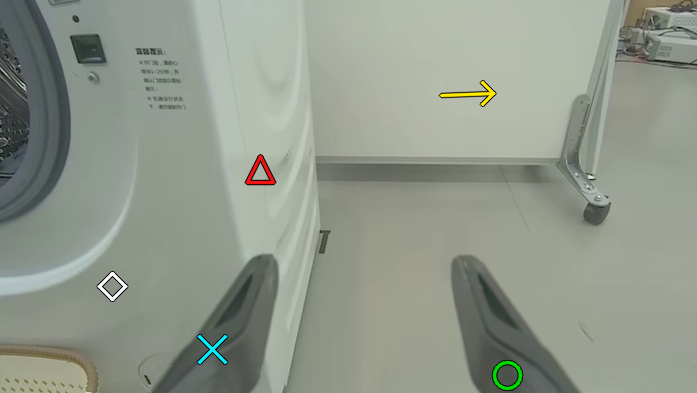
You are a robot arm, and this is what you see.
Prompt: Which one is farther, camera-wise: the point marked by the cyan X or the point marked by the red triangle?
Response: point marked by the red triangle

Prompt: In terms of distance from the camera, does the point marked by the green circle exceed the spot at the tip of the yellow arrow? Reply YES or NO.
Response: NO.

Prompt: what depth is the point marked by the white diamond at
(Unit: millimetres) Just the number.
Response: 443

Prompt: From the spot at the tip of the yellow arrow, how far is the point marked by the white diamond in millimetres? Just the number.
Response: 895

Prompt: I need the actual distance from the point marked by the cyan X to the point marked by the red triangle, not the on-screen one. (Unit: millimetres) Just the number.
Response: 410

